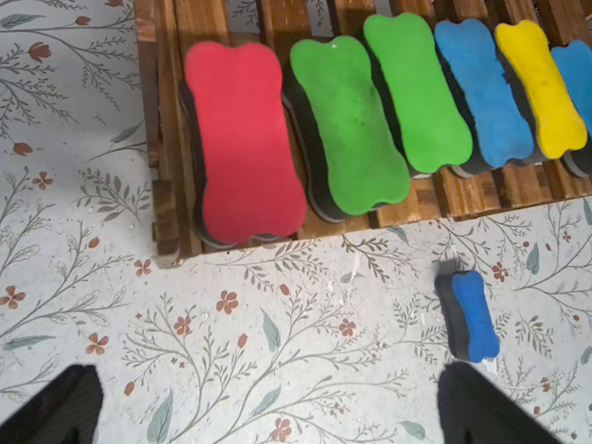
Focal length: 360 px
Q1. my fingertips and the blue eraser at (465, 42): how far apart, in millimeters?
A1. 167 millimeters

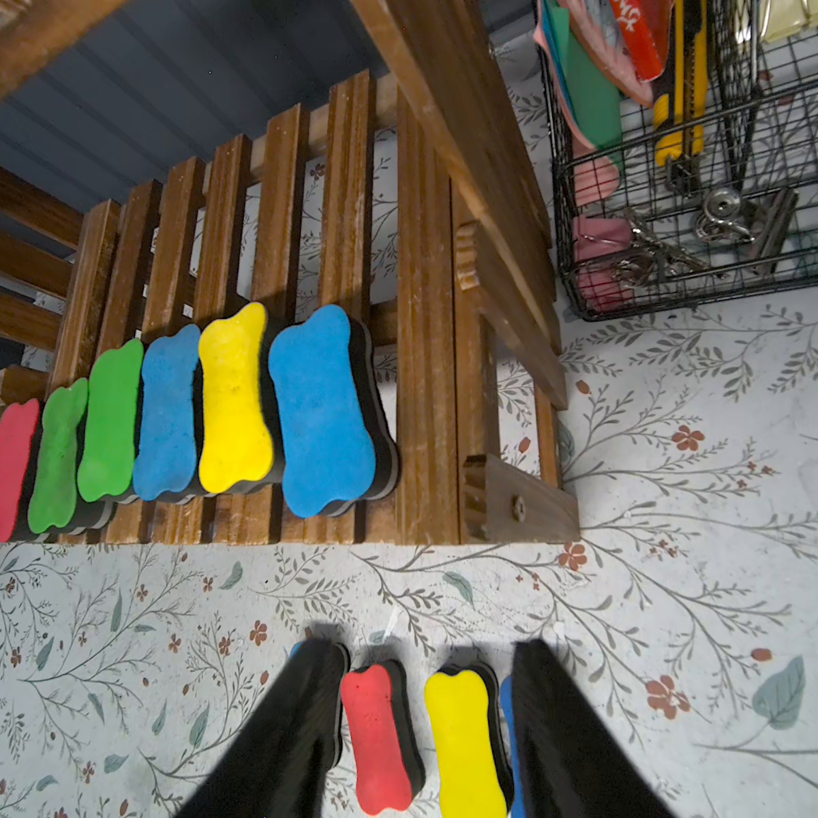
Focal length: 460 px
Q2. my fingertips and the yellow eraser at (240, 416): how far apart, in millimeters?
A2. 124 millimeters

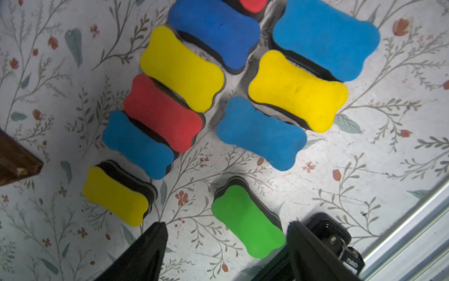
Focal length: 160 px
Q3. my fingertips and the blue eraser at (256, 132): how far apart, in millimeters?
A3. 71 millimeters

